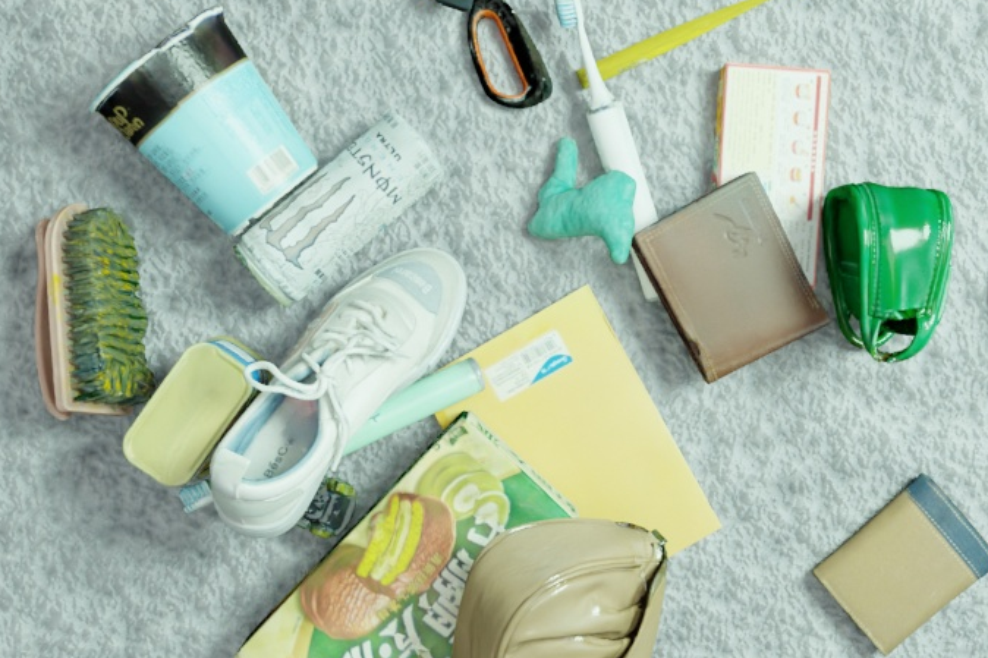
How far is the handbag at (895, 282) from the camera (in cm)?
93.0
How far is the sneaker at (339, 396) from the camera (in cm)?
88.6
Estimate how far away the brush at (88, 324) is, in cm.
91.0
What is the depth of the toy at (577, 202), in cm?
93.7
